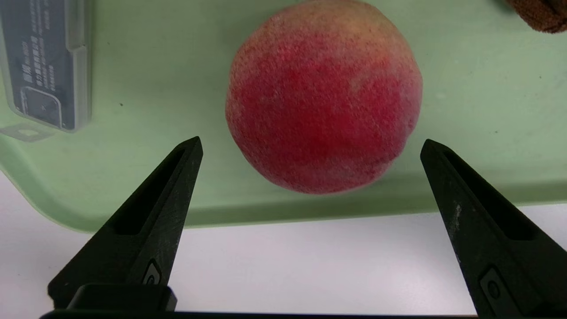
<question>Find the red peach. Give the pixel, then the depth in meters.</question>
<answer>(323, 95), 0.079 meters</answer>
<question>What's the camera depth reading for the surface at (398, 163)?</question>
<answer>0.166 meters</answer>
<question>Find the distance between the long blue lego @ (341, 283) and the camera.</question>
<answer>long blue lego not visible</answer>
